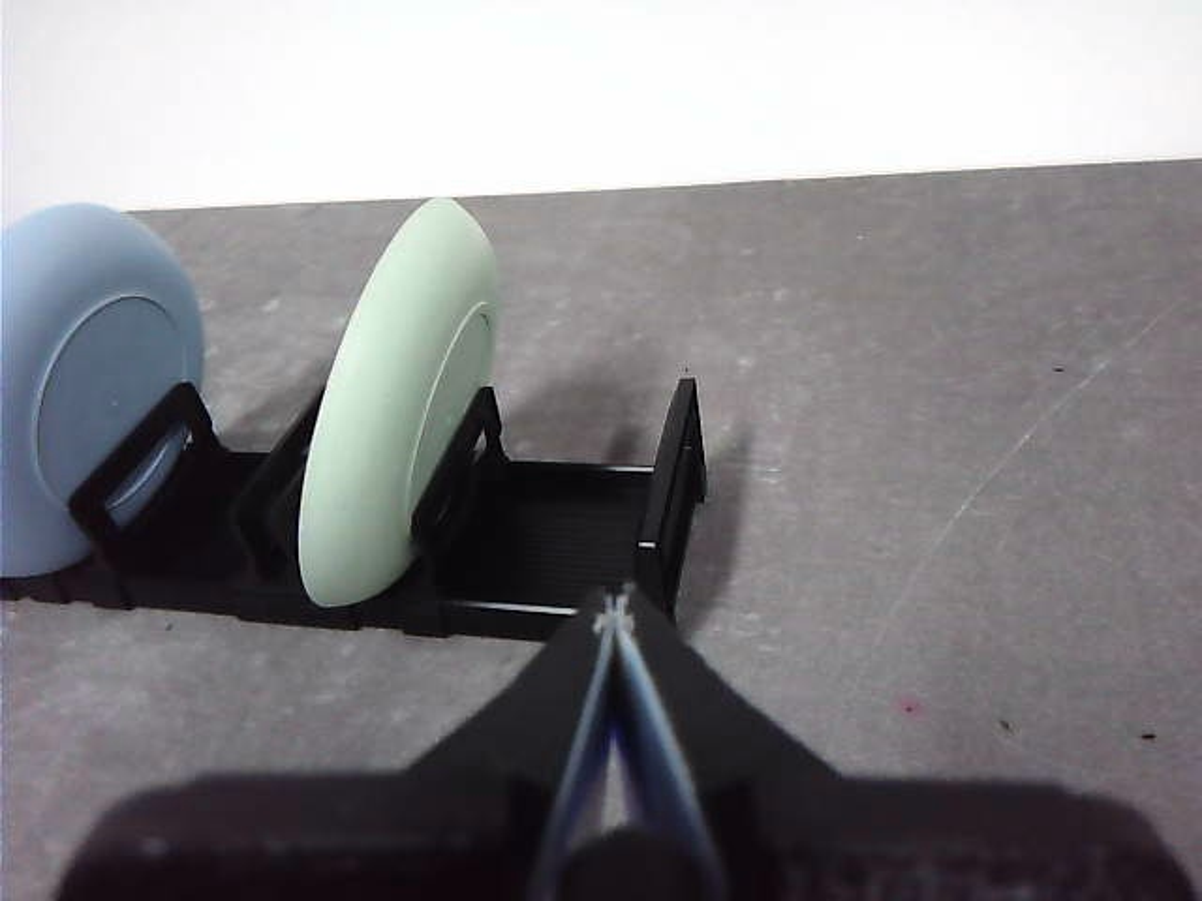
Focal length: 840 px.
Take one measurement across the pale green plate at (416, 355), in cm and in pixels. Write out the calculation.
Actual span ≈ 17.7 cm
Opposite edges: (314, 600), (472, 220)
Span in pixels = √((472 - 314)² + (600 - 220)²) = 412 px
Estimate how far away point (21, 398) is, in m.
0.386
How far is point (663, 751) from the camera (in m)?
0.087
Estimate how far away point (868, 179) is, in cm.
73.4
